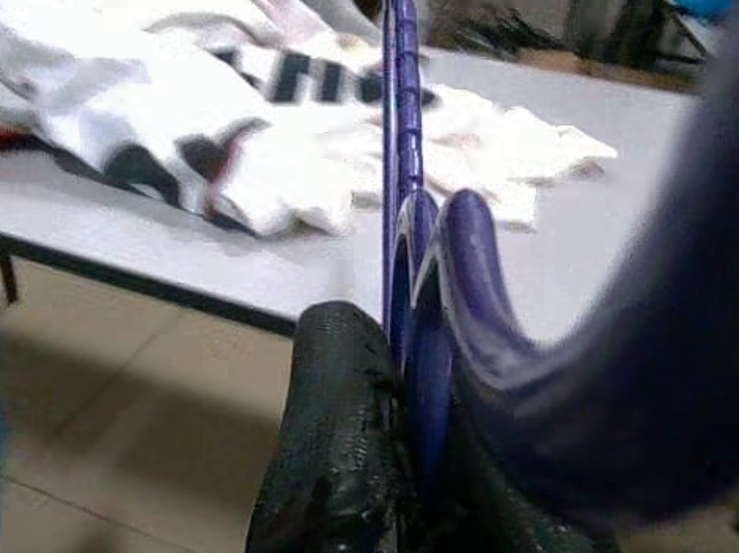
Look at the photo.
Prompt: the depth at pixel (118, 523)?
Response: 36.8 inches

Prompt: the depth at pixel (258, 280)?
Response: 13.7 inches

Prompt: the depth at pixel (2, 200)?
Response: 15.5 inches

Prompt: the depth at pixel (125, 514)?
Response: 37.3 inches

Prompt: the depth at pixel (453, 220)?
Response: 2.9 inches

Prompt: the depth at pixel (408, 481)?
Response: 2.5 inches

